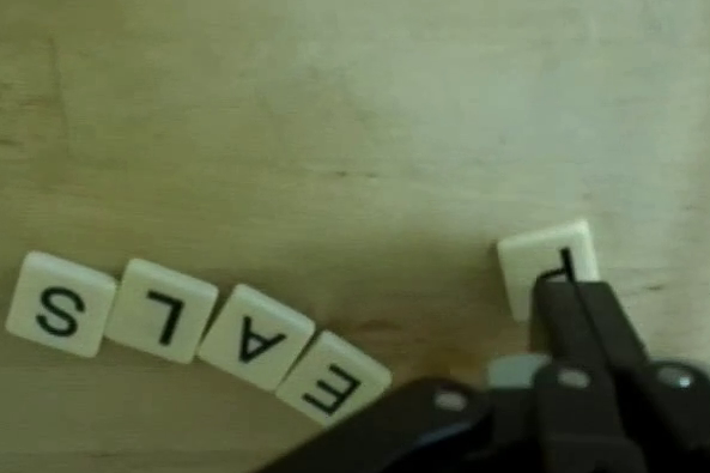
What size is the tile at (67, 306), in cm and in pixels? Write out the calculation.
True span: about 1.9 cm
Opposite edges: (14, 290), (107, 318)
Span in the image = sqrt((107 - 14)^2 + (318 - 290)^2) = 97 px
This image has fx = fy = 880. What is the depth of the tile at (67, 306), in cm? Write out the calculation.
Distance from the camera = focal length * true span / span in the image = 880 * 1.9 / 97 = 17.2 cm
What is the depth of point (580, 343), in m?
0.141
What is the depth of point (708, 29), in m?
0.162
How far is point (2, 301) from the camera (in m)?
0.181
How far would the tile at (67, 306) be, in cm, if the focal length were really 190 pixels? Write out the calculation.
Distance from the camera = focal length * true span / span in the image = 190 * 1.9 / 97 = 3.7 cm
